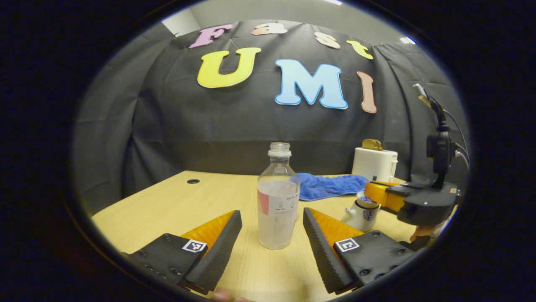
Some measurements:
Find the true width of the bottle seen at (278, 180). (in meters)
around 0.055 m
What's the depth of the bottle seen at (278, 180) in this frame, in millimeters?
around 159 mm
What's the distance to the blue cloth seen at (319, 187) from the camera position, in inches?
around 17.6 in
